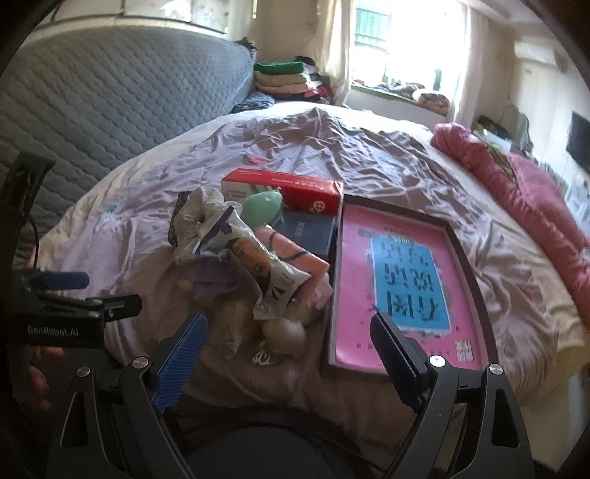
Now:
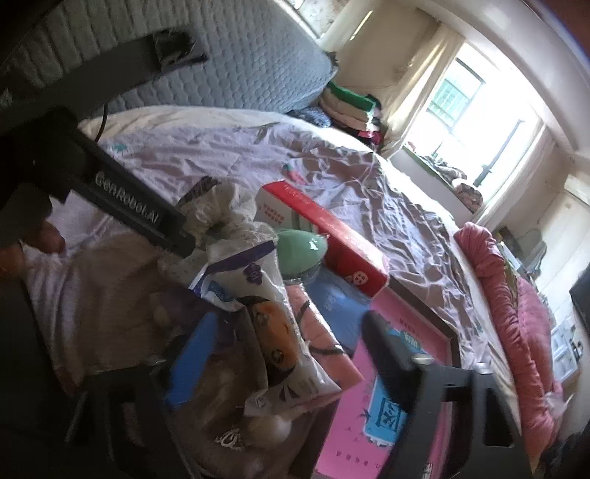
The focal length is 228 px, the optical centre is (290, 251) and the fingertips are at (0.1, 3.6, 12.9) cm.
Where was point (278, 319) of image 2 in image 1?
[249, 246]
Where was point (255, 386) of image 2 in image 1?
[257, 298]
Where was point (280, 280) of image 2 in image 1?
[245, 225]
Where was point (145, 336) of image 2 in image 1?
[184, 309]
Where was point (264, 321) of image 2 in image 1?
[242, 251]
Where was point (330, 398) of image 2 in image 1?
[314, 288]
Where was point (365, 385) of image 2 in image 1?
[366, 285]
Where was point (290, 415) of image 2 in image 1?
[296, 316]
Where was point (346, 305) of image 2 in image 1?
[312, 228]
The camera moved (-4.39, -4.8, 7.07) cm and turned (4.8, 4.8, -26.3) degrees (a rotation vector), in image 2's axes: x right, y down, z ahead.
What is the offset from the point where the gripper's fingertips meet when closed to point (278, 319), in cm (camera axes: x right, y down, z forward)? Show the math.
Match in image 1: (249, 246)
Lens distortion: small
With the camera's turn undone = (249, 246) rotated by (-4.8, -4.8, 26.3) degrees = (232, 242)
Shift in y = 242 - 319 = -77 px
Pixels from centre = 242 - 251 = -9 px
Depth = (focal length × move down - pixels from centre × move ahead) / shift = (228 × (-4.8) - (-9) × 7.07) / (-77) = (-1094.4 - (-63.63)) / (-77) = -1030.77 / (-77) = 13.4 cm
Right of the camera = (x - centre x) × depth / focal length = (278 - 290) × 13.4 / 228 = -0.7 cm
Down from the camera = (y - centre y) × depth / focal length = (319 - 251) × 13.4 / 228 = 4.0 cm
Offset = (right, down, depth) - fingertips = (-0.7, 4.0, 13.4) - (0.1, 3.6, 12.9) = (-0.8, 0.4, 0.5) cm
Between the fingers? yes
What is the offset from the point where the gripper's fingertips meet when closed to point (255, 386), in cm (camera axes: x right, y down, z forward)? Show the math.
Match in image 1: (257, 298)
Lens distortion: too large to triangulate
Depth by eye ≈ 12.4 cm
Right of the camera ≈ -2.2 cm
Down from the camera ≈ 8.5 cm
Offset = (right, down, depth) - fingertips = (-2.2, 8.5, 12.4) - (0.1, 3.6, 12.9) = (-2.3, 4.9, -0.5) cm
Between the fingers? no
